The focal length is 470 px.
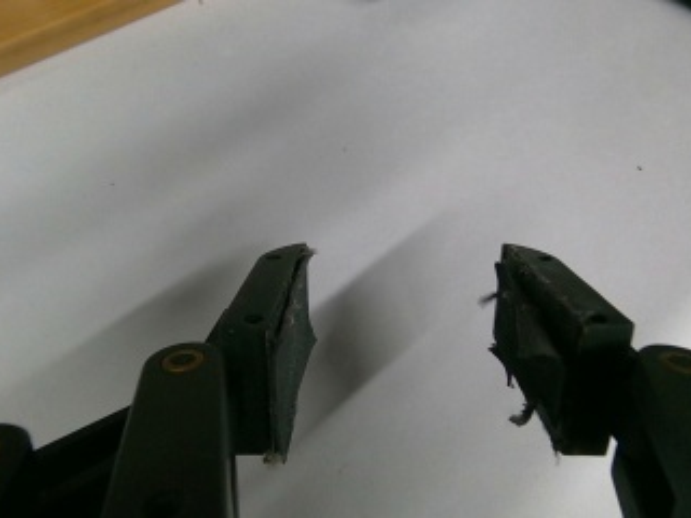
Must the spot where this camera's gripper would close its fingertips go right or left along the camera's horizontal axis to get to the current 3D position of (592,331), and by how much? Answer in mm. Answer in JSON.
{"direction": "right", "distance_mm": 23}

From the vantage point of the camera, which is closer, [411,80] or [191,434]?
[191,434]

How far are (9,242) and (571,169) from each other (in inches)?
6.75

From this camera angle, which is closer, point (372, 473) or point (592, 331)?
point (592, 331)

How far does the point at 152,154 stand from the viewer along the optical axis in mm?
133

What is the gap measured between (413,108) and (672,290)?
11.1 centimetres

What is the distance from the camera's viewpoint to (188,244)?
0.129 meters

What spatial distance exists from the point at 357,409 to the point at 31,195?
0.102 m

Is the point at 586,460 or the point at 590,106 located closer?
the point at 586,460

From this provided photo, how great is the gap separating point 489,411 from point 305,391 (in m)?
0.054

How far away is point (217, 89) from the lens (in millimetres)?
141

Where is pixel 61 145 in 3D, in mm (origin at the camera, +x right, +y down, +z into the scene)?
(-76, -30, 128)

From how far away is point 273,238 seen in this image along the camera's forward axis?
0.135 meters

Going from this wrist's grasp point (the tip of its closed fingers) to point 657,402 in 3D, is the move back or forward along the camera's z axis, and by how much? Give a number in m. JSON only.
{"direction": "back", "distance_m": 0.054}

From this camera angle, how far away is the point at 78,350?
0.118 meters

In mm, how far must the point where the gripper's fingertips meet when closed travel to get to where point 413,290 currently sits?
27

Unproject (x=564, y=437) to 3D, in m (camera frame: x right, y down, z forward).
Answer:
(0.036, 0.029, 0.074)

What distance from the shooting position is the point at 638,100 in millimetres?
177

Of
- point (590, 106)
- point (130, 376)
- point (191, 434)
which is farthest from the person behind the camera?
point (590, 106)

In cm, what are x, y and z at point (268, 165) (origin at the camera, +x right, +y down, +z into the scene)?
(-2.2, -2.8, 13.9)

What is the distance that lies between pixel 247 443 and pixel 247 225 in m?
0.071

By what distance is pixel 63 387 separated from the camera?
0.115 meters

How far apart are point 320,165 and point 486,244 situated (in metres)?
0.058

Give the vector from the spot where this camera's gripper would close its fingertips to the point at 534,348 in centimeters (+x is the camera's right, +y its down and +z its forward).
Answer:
(1.9, 0.8, -3.2)

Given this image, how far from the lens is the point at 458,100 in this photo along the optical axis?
159 mm

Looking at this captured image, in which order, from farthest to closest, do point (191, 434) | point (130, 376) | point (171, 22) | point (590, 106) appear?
point (590, 106)
point (171, 22)
point (130, 376)
point (191, 434)

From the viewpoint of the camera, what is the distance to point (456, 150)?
15.4 cm
